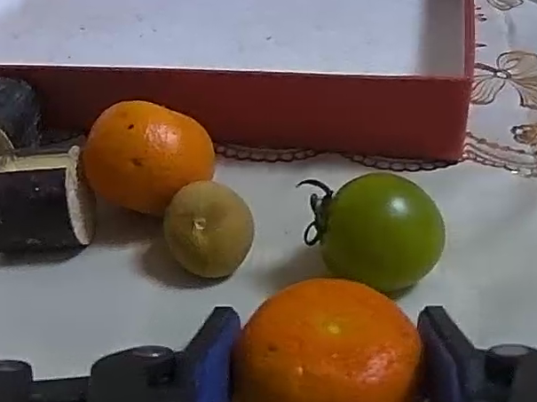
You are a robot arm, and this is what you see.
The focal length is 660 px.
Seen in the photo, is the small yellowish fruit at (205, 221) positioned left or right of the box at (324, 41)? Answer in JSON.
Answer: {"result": "left"}
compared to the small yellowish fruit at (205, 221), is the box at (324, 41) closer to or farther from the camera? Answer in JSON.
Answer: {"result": "farther"}
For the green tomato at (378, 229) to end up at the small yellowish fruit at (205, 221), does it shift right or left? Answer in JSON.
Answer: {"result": "left"}
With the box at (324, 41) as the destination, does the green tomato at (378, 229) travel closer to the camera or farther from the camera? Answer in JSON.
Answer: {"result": "farther"}
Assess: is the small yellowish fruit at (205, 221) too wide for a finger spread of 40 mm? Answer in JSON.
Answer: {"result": false}
